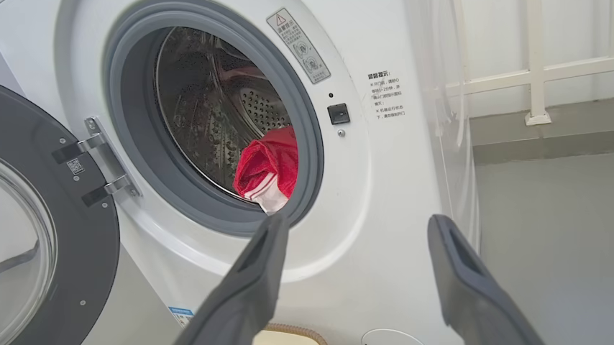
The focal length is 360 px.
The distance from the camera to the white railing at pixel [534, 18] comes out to 841 millimetres.
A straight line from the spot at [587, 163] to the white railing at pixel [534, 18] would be 411 millimetres long.
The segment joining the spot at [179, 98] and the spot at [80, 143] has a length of 177 millimetres.
